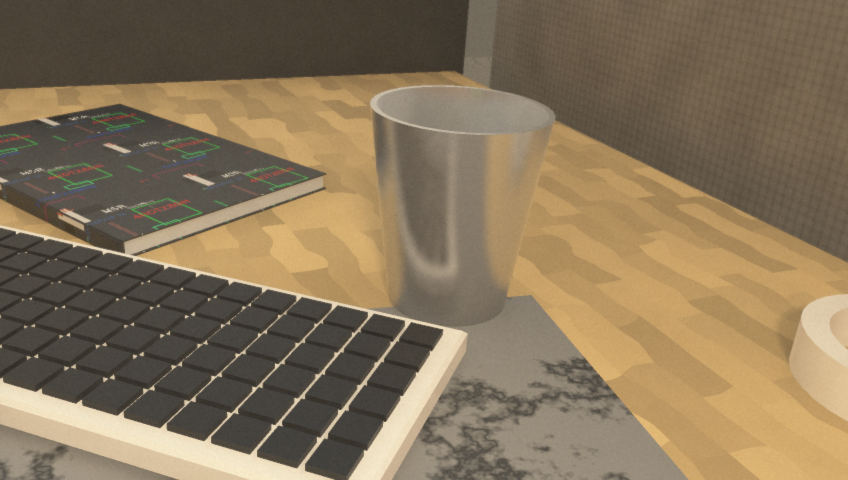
the cup at (455, 195) z distance from camera:
14.9 inches
the spot at pixel (479, 232) z distance from camera:
15.4 inches
the spot at pixel (401, 457) z distance from camera:
12.4 inches
the spot at pixel (222, 64) z distance from camera:
33.5 inches
the spot at pixel (118, 424) z distance from camera:
12.1 inches
